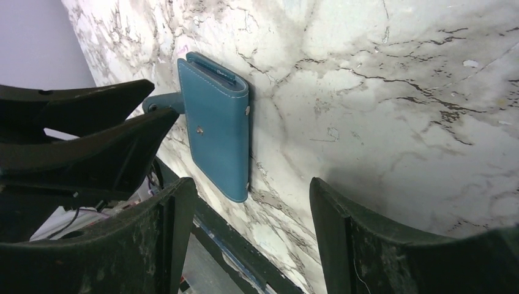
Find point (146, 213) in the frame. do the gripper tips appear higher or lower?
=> higher
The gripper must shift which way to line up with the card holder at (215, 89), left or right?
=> left
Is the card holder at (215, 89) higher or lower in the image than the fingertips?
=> higher
